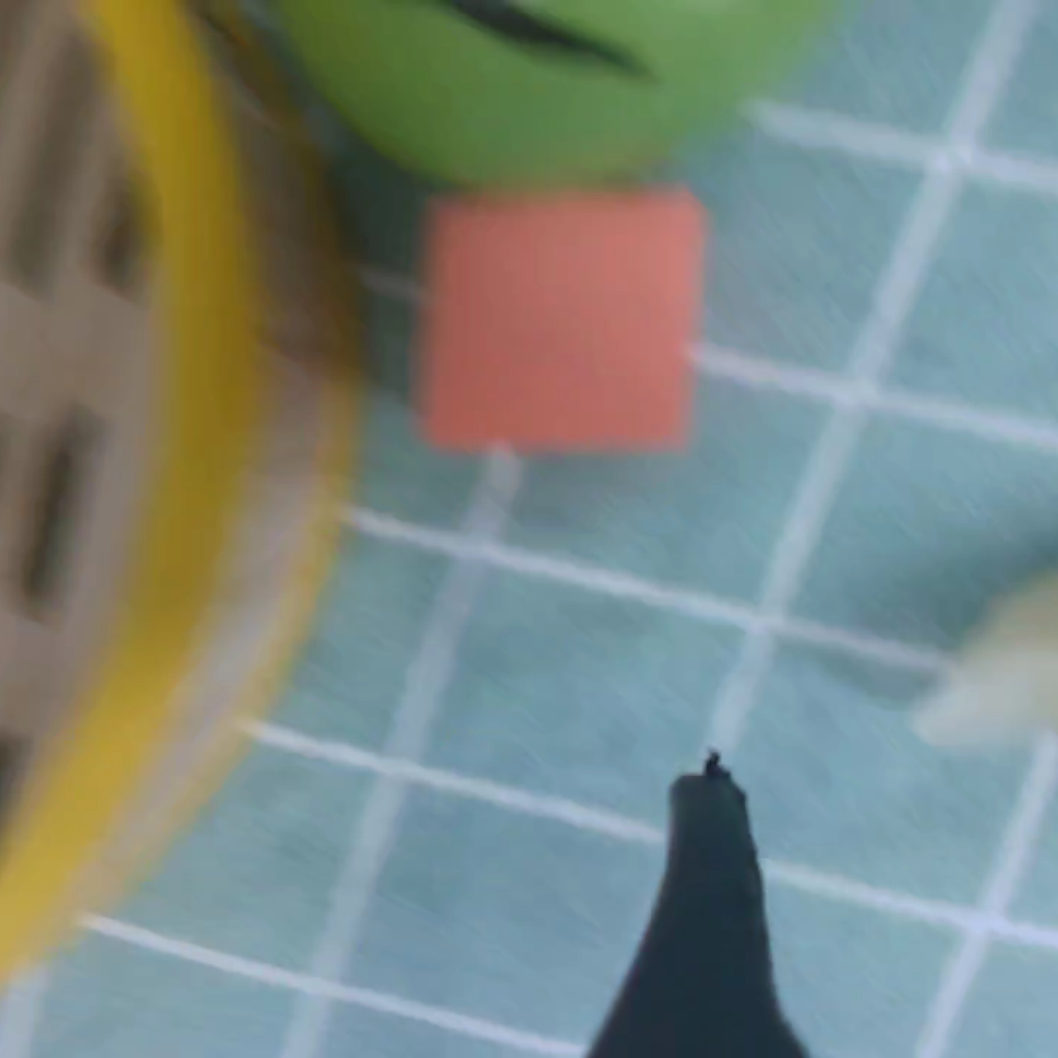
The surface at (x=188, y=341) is 6.6 centimetres above the table.
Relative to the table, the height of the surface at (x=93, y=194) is 2.7 centimetres.
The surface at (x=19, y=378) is 2.8 centimetres above the table.
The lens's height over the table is 21.8 centimetres.
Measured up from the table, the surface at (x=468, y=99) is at 6.2 centimetres.
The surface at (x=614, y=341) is 3.6 centimetres above the table.
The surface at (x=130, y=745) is 6.9 centimetres above the table.
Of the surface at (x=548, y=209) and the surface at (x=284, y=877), the surface at (x=284, y=877) is lower.
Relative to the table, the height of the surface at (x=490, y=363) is 3.6 centimetres.
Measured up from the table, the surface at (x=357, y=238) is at 0.0 centimetres.
